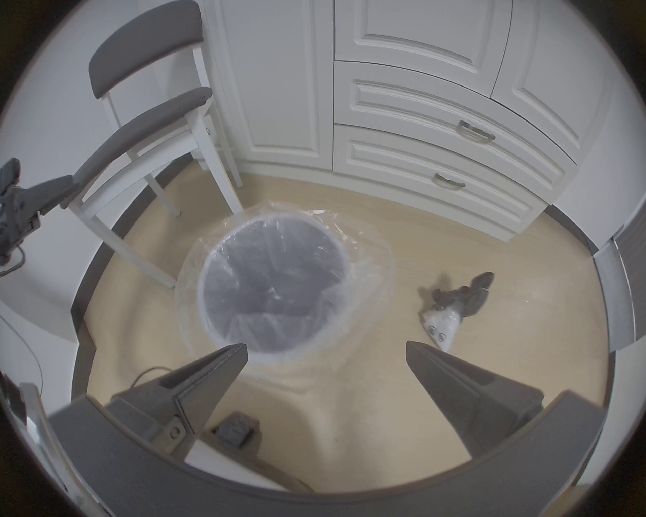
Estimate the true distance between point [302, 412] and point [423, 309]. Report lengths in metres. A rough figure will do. 0.40 metres
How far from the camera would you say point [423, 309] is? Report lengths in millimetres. 432 millimetres
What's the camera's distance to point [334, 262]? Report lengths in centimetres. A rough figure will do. 25 centimetres
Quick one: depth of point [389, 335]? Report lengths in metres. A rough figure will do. 0.41 metres
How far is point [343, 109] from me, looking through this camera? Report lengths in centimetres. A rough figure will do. 40 centimetres
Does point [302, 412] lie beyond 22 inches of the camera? no
